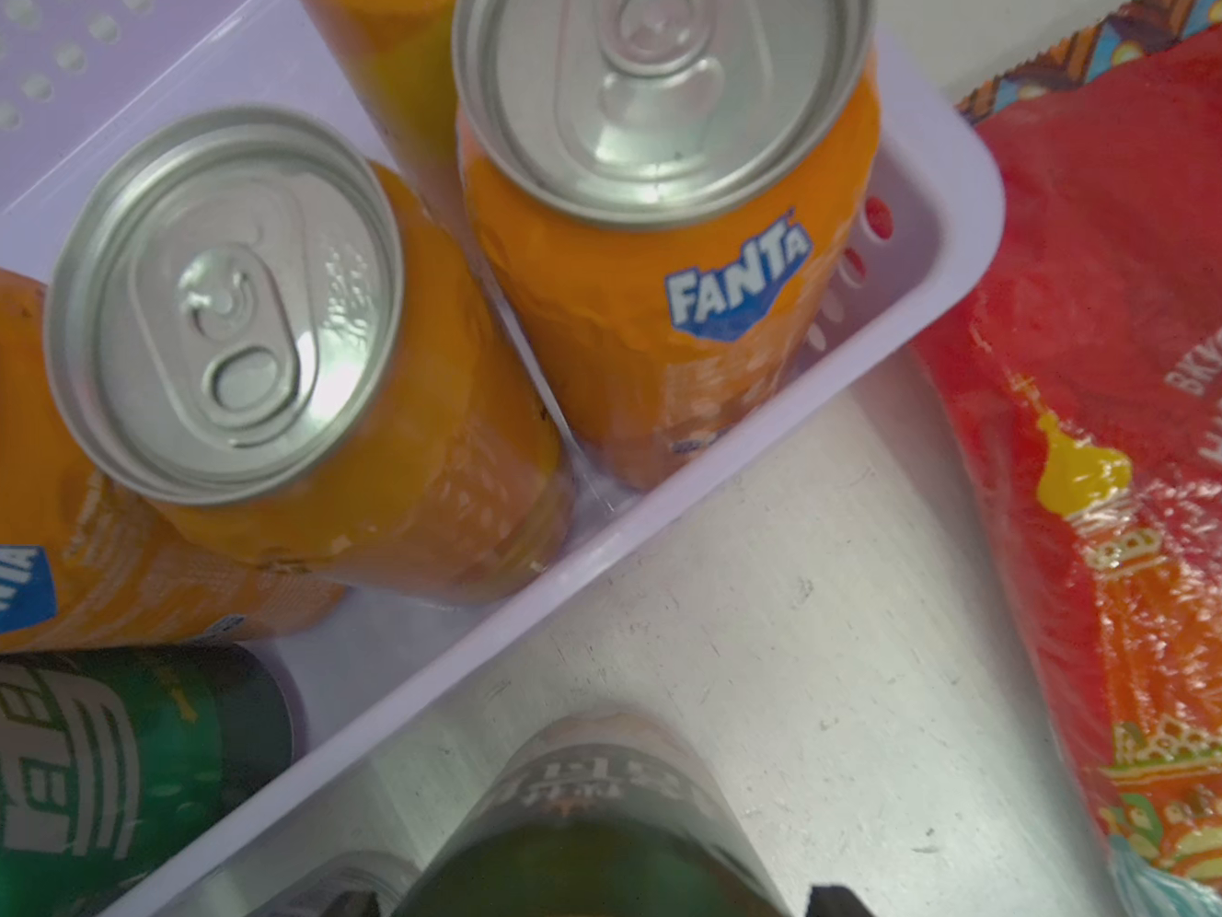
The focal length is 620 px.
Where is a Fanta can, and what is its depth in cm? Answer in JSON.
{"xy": [293, 382], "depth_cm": 8.3}
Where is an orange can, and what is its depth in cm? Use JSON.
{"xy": [667, 94], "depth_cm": 7.9}
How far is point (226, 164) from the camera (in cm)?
8.9
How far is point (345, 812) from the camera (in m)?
0.198
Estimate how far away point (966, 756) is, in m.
0.175
